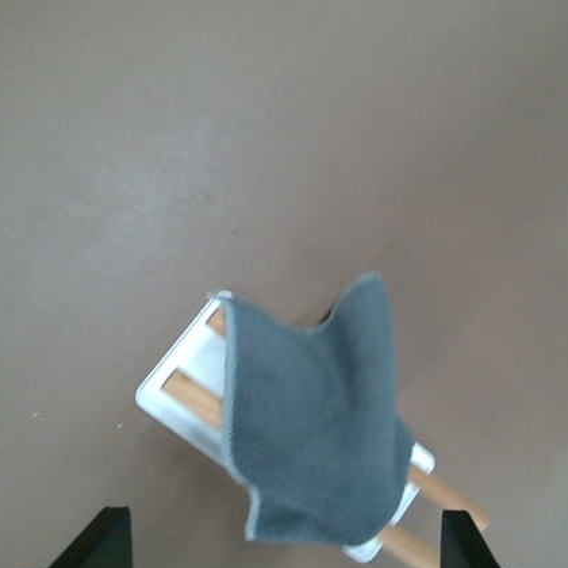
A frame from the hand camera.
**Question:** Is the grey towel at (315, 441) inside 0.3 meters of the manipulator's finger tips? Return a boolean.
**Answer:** true

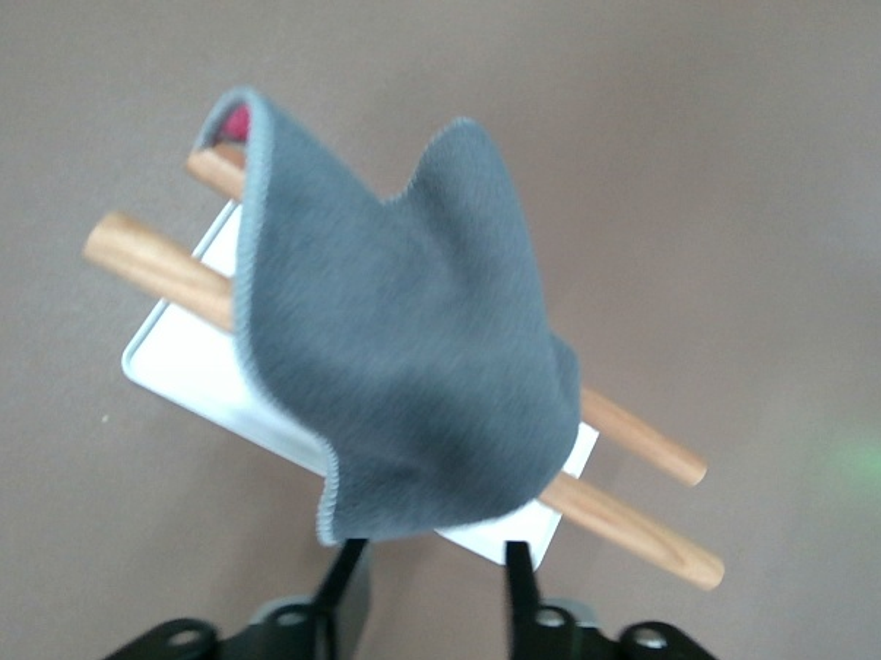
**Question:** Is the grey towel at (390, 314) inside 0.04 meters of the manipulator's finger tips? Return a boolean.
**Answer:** false

